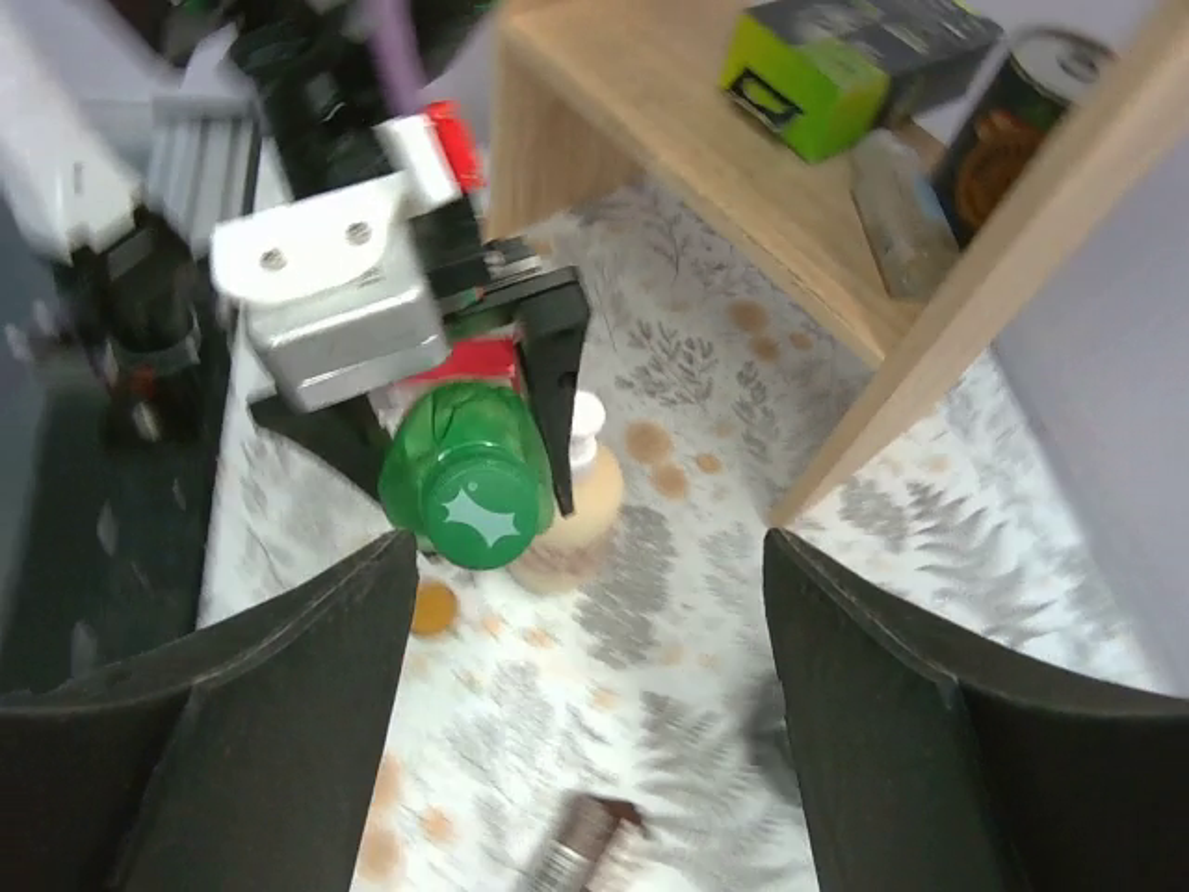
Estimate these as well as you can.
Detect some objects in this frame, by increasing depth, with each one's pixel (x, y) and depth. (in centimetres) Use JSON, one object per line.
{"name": "dark can", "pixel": [1045, 73], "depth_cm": 37.6}
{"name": "clear plastic bottle", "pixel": [911, 238], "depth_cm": 41.2}
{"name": "green and black box", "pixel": [820, 75], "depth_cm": 44.9}
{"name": "wooden shelf", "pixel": [641, 73], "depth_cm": 51.5}

